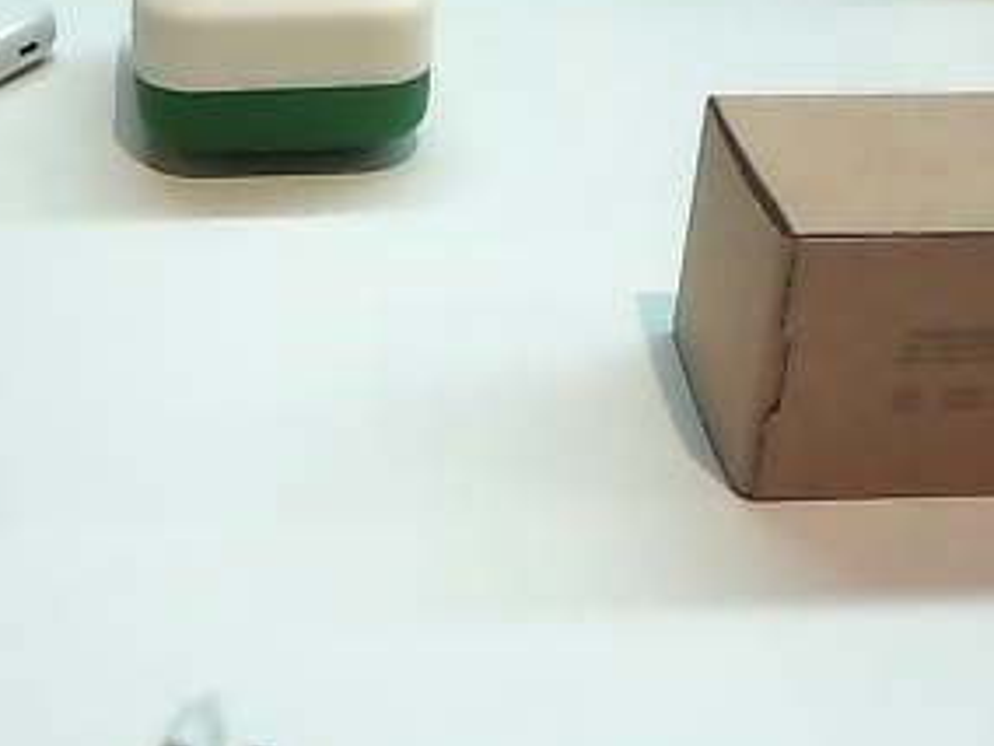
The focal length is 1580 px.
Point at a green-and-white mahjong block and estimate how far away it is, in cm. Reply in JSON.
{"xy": [281, 15], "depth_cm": 43.4}
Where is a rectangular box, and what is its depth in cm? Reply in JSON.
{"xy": [950, 295], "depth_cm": 32.2}
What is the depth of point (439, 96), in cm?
50.7
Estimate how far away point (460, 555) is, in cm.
32.7
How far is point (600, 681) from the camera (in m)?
0.30
